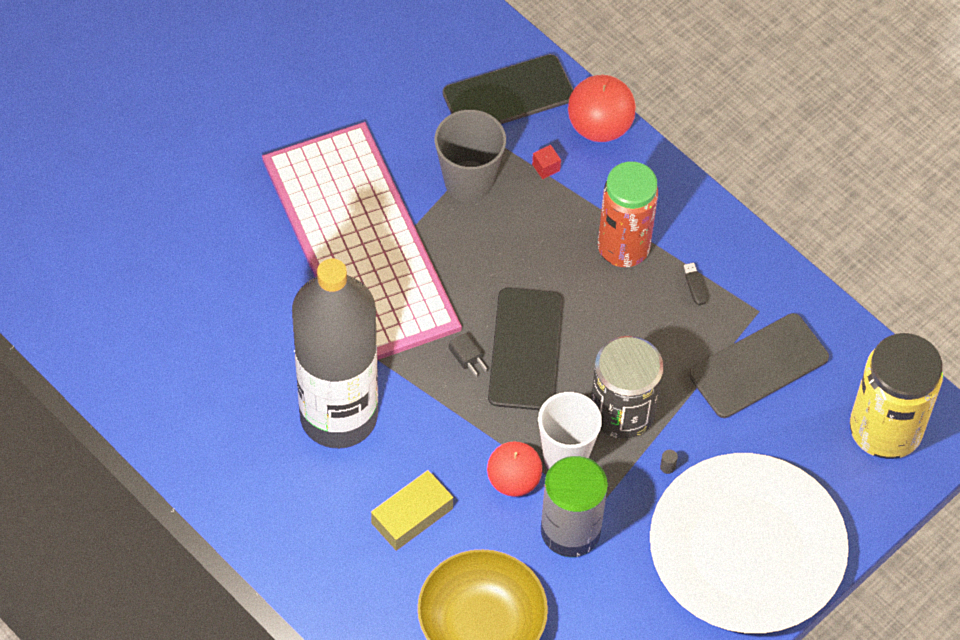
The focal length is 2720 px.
Prompt: Need depth of the plug at (466, 352) from the camera. Give it in metres.
Response: 3.06m

Prompt: distance camera the jar at (627, 214)
Give it in metres.
Response: 3.04m

Prompt: What's the camera's distance to point (500, 637) in metres?
Response: 2.91m

Prompt: Give me the range from the camera to the USB stick at (695, 284). Give it in metres.
Response: 3.12m

Prompt: What's the camera depth reading for point (95, 403) in metres?
Response: 3.04m

Prompt: Depth of point (759, 576) from the viewer in metres?
Response: 2.95m

Prompt: The bottle at (336, 357) is less than 2.2m from camera, true? True or false?
Response: False

Prompt: What's the length of the vector from the plug at (466, 352) to point (564, 307) in metres?
Response: 0.14m

